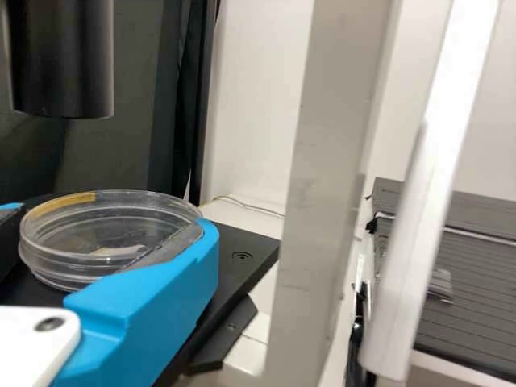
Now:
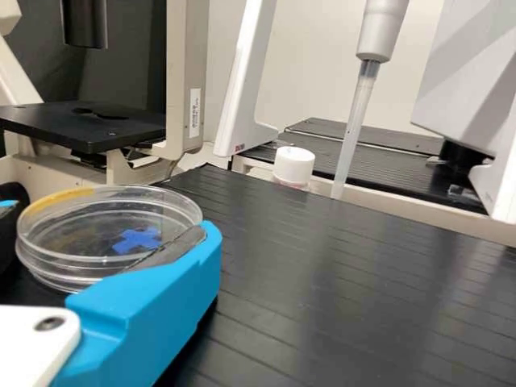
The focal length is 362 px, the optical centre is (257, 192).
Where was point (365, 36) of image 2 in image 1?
out of view
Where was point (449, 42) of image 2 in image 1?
out of view
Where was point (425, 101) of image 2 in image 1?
out of view
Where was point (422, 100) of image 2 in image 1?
out of view
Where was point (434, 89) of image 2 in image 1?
out of view
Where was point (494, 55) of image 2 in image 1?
out of view
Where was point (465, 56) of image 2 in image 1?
out of view
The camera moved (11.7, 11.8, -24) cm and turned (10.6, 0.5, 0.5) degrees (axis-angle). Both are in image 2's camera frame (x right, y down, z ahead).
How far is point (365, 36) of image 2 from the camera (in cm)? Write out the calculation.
Match in image 1: out of view, so can't triangulate
Depth ≈ 33.7 cm
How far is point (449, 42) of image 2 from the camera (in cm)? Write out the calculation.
Match in image 1: out of view, so can't triangulate
Depth ≈ 52.3 cm
